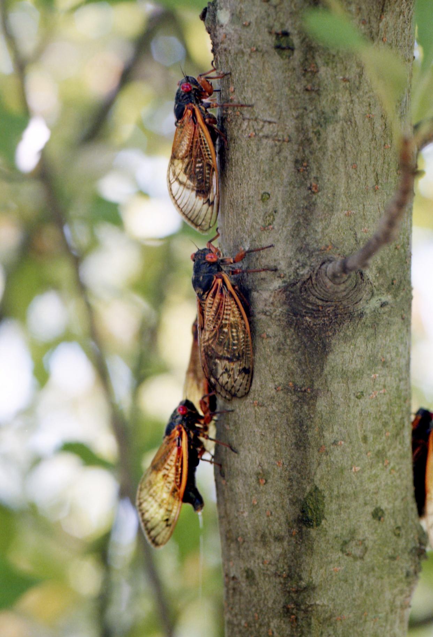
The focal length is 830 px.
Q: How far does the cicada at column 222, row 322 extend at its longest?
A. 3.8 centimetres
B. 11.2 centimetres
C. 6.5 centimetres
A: A
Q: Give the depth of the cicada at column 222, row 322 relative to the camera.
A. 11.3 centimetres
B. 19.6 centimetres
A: B
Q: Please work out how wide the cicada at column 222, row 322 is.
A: 1.2 centimetres
